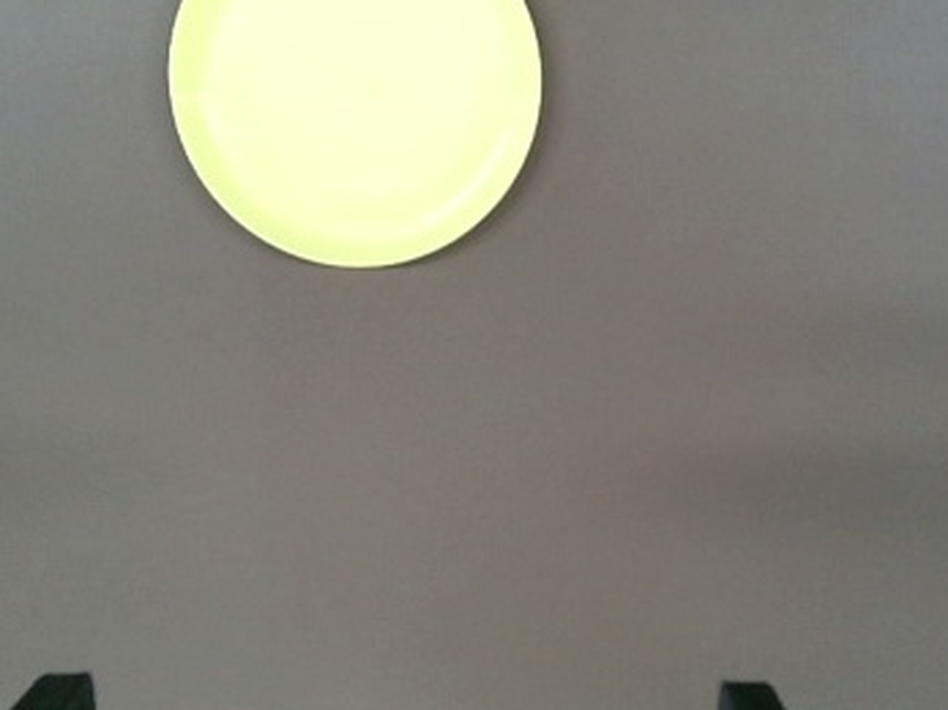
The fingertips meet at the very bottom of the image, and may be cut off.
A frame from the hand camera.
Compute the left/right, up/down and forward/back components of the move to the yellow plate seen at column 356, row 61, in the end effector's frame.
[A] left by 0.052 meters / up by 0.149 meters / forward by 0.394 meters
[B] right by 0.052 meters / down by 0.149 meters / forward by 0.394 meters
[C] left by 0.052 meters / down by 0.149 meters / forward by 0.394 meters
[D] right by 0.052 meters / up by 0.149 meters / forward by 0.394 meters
A
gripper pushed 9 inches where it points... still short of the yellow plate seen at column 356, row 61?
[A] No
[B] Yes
B
